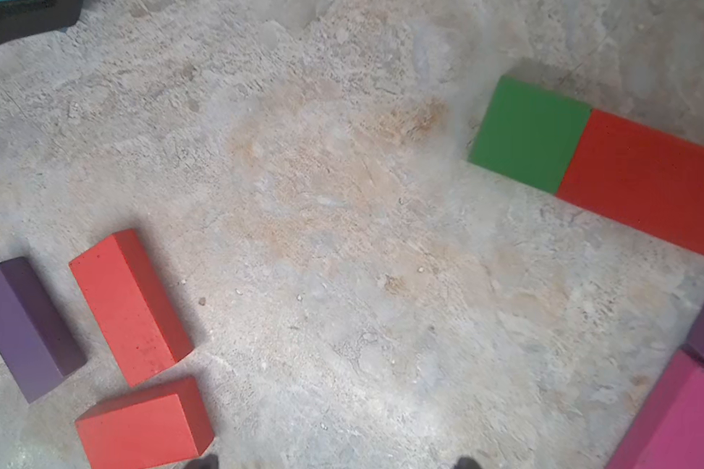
Check the length of the red block at pixel (125,294). [centimeters] -> 6.0
Next, the distance between the red block at pixel (125,294) and the green block at pixel (535,123). [centimeters] -> 18.2
The green block at pixel (535,123): how wide, in centimeters? -> 3.1
How much is the width of the red block at pixel (125,294), in centimeters? -> 3.4
